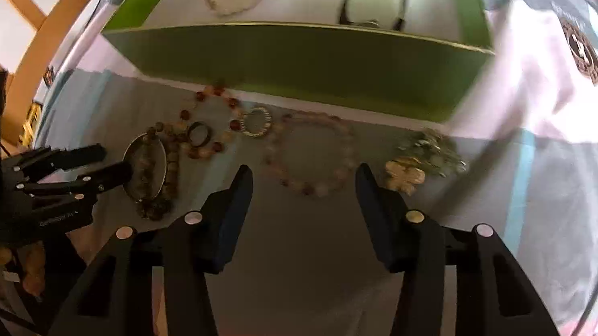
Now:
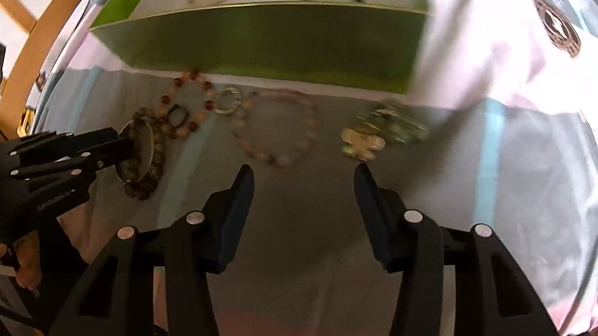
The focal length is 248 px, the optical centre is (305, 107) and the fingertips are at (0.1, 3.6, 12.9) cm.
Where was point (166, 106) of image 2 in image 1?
[185, 122]
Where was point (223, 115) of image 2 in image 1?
[251, 137]
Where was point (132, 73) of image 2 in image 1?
[147, 82]
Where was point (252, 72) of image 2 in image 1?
[284, 91]
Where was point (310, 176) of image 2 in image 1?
[348, 207]
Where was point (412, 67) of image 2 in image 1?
[455, 98]
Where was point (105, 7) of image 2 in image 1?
[118, 8]
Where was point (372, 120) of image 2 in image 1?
[412, 151]
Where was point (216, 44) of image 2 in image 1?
[242, 59]
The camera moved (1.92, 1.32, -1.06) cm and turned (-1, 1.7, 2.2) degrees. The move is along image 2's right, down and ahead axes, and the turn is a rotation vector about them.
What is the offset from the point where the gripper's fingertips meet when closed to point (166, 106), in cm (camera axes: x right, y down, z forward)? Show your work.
Same point in image 1: (185, 122)
Lens distortion: too large to triangulate
Estimated depth ≈ 18.7 cm
Right of the camera ≈ -11.8 cm
Down from the camera ≈ -0.1 cm
From the fingertips = (right, down, depth) - fingertips = (-11.8, -0.1, 18.7) - (0.1, 3.6, 12.9) = (-11.9, -3.7, 5.8) cm
Between the fingers? no
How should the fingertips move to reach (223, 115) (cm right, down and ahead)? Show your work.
Same point in image 1: (251, 137)
Lens distortion: too large to triangulate
Estimated depth ≈ 17.1 cm
Right of the camera ≈ -5.9 cm
Down from the camera ≈ 0.6 cm
From the fingertips = (right, down, depth) - fingertips = (-5.9, 0.6, 17.1) - (0.1, 3.6, 12.9) = (-6.0, -3.0, 4.2) cm
Between the fingers? no
